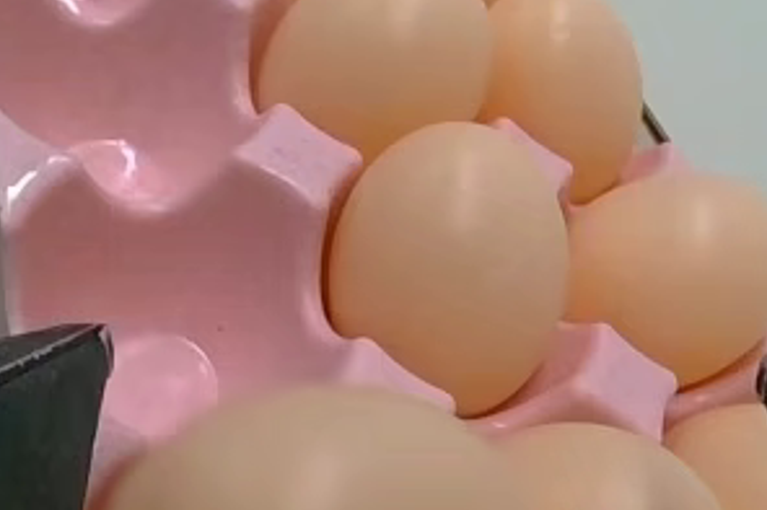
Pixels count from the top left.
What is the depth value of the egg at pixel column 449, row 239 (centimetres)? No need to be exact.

15 centimetres

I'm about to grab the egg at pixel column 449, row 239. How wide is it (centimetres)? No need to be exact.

4 centimetres

